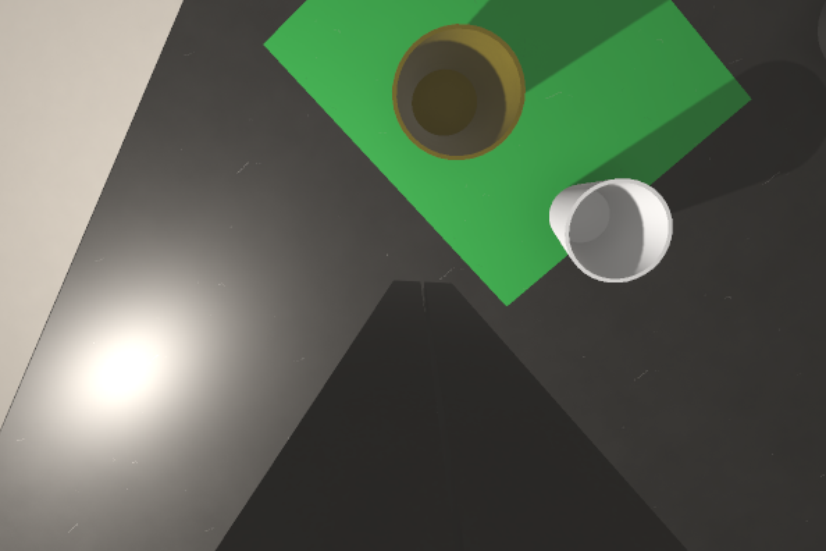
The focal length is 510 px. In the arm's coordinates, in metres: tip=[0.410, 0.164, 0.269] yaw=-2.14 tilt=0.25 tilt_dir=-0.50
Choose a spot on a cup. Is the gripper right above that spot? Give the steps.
Cup: pixel (458, 92)
Where the gripper would land: (402, 176)
Gap right in the picture ≈ 0.043 m
Gap up in the picture ≈ 0.075 m
Picture right, in the arm's axes = (cos(yaw), sin(yaw)) = (cos(-2.14), sin(-2.14)) = (-0.539, -0.842)
Picture up, in the arm's axes = (-sin(yaw), cos(yaw)) = (0.842, -0.539)
Move = gap right × picture right + gap up × picture up = 0.043 × (-0.539, -0.842) + 0.075 × (0.842, -0.539) = (0.040, -0.077) m
New position = tip + move = (0.410, 0.164) + (0.040, -0.077) = (0.450, 0.087) m
Distance to move = √(0.040² + (-0.077)²) = 0.087 m
Lined up (within 0.02 m)? 0.087 ≥ 0.02, so no
